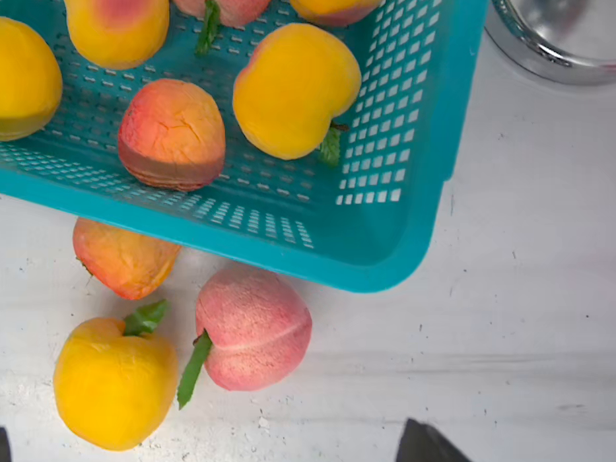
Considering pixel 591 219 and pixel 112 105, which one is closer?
pixel 112 105

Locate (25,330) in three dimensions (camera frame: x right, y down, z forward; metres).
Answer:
(-0.215, 0.073, 0.304)

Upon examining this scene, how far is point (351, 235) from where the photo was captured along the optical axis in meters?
0.282

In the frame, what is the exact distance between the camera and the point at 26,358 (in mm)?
303

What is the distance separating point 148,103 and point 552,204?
0.959ft

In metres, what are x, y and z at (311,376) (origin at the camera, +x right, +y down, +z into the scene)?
(-0.002, 0.097, 0.336)

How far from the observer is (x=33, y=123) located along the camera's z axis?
0.271m

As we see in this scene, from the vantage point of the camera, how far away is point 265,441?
0.329 meters

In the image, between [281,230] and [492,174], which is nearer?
[281,230]

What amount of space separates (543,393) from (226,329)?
0.753ft

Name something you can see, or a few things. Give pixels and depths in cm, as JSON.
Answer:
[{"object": "reddish peach", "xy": [126, 257], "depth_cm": 25.8}, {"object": "yellow peach", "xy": [116, 383], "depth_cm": 25.3}, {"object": "pink peach", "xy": [251, 330], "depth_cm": 26.5}]

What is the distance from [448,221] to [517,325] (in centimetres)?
8.0

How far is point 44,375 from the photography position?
0.305 m

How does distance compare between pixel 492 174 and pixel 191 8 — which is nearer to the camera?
pixel 191 8

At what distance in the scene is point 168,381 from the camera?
0.907ft

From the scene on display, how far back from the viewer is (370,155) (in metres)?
0.300

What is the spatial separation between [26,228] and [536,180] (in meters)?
0.382

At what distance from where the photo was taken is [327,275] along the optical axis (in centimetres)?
23.6
